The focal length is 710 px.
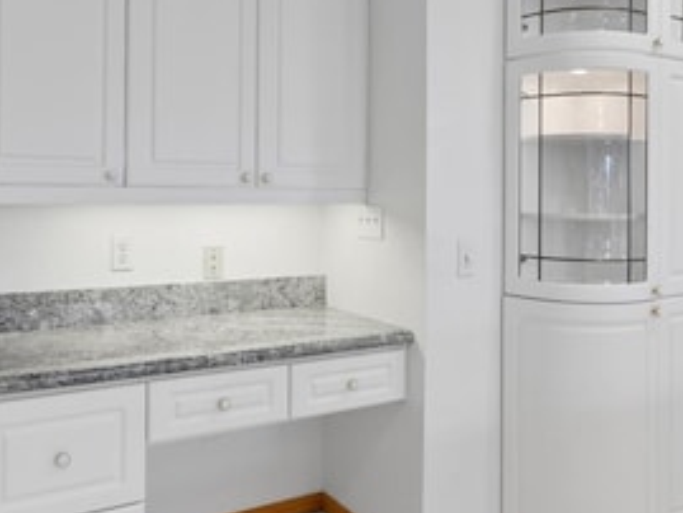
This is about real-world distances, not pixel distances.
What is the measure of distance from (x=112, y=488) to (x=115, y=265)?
795 mm

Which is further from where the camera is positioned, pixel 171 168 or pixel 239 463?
pixel 239 463

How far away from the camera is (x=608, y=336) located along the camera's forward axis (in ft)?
7.71

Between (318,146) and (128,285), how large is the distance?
820 millimetres

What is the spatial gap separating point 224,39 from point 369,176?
0.70 metres

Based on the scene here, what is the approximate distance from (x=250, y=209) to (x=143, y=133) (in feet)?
2.16

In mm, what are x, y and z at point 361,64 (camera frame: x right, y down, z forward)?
(73, -691, 2509)

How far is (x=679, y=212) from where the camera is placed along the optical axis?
2472 millimetres

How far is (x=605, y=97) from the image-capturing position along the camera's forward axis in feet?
7.79

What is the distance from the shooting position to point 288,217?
2.79m

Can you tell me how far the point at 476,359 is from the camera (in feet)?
8.12

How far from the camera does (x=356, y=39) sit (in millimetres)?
2490

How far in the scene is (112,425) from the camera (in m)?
1.95

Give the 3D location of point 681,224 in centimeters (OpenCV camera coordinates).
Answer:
(118, -12, 248)

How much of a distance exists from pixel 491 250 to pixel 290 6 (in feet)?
3.53

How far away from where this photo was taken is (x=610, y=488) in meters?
2.40

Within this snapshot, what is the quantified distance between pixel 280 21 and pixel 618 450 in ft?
5.89

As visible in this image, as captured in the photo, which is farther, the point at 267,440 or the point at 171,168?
the point at 267,440

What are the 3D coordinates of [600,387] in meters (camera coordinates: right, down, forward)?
(0.84, 0.42, 2.37)

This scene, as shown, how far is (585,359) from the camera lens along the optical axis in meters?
2.36

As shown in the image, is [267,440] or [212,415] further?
[267,440]
